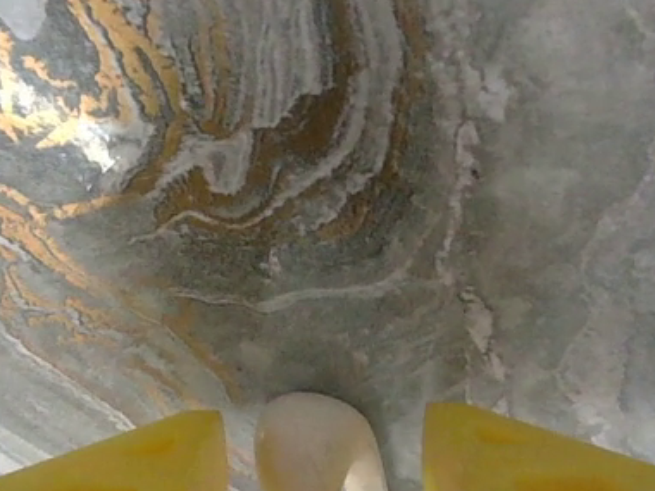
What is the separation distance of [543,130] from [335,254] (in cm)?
2.9

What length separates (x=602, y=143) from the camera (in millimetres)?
77

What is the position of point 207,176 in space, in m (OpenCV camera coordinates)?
(-0.014, -0.008, 0.080)

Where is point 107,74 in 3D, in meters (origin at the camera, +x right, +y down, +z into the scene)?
(-0.024, -0.019, 0.073)

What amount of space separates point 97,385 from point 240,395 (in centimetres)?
2.1

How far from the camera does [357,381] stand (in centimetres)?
9.9

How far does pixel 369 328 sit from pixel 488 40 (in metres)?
0.042

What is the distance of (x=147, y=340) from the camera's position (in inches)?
3.74

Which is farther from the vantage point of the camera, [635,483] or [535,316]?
[535,316]

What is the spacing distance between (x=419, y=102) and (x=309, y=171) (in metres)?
0.015

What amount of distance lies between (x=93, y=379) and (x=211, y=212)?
0.115ft

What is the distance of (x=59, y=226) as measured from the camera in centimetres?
8.4

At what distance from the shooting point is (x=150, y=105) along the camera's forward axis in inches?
2.95

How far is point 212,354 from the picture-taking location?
0.316 ft

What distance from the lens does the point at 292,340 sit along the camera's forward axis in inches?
3.72

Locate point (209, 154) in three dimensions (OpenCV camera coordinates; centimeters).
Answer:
(-1.4, -1.1, 7.8)

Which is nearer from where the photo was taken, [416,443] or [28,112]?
[28,112]

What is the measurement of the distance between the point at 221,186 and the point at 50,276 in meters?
0.027

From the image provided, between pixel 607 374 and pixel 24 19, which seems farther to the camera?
pixel 607 374

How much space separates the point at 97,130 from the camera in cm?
7.7

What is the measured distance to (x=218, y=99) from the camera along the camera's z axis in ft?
0.243
